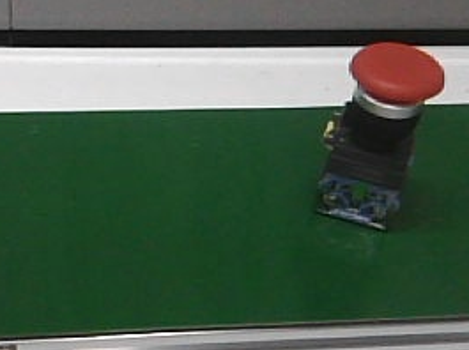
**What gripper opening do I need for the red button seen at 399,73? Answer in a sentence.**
Side to side, the width of the red button seen at 399,73 is about 3.8 centimeters.

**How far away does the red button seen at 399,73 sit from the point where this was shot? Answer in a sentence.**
The z-distance from the camera to the red button seen at 399,73 is 36.5 centimeters.

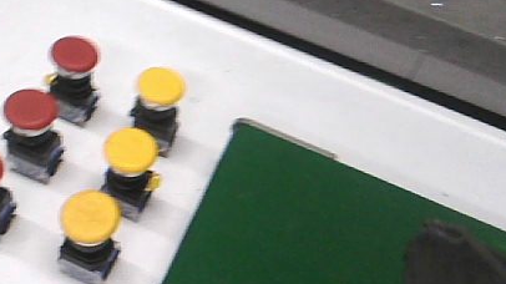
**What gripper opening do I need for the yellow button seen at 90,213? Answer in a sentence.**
Side to side, the width of the yellow button seen at 90,213 is about 3.7 centimeters.

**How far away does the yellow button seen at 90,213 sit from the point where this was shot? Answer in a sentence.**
The z-distance from the camera to the yellow button seen at 90,213 is 39.6 centimeters.

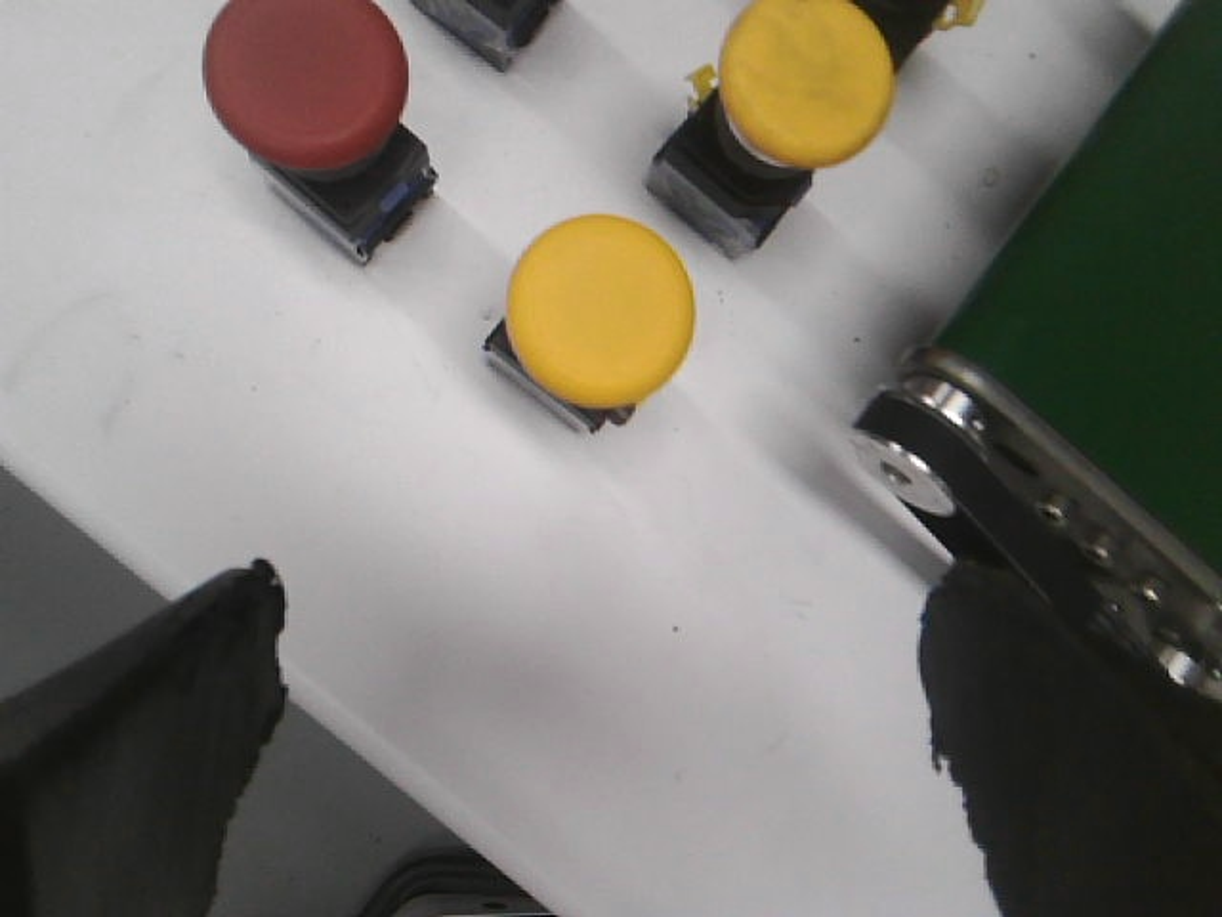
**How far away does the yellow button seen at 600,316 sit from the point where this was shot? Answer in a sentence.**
The z-distance from the camera to the yellow button seen at 600,316 is 18.9 centimeters.

